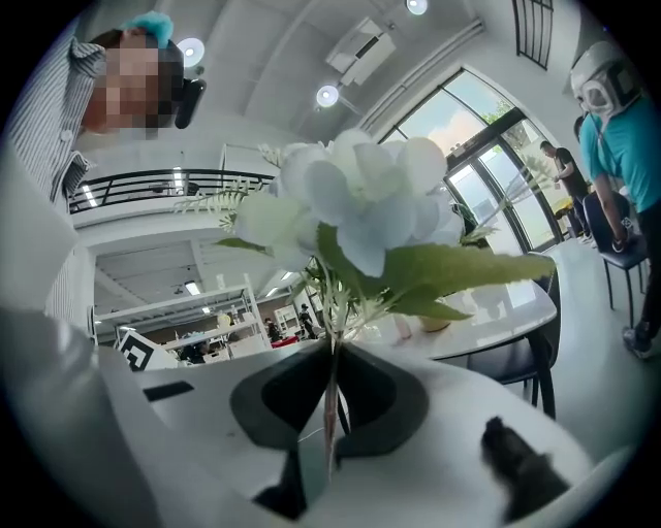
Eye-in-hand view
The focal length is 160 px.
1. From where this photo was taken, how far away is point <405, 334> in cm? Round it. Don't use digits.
sixty centimetres
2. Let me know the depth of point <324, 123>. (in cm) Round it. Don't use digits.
three hundred fifty-seven centimetres
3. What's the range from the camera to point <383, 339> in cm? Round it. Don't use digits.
seventy-one centimetres
